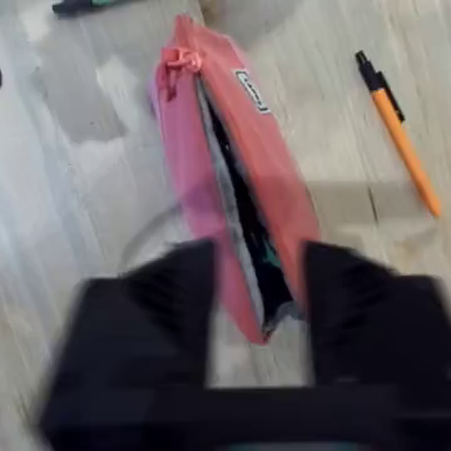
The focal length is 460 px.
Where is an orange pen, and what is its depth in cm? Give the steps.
Pixel: (400, 132)
Edge pixels: (361, 52), (440, 214)
Span in the image = sqrt((440 - 361)^2 + (214 - 52)^2) = 180 px
Actual span: about 14.5 cm
Distance from the camera = focal length * actual span / span in the image = 460 * 14.5 / 180 = 37.1 cm
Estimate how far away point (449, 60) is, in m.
0.37
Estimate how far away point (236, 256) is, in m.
0.29
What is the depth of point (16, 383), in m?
0.40
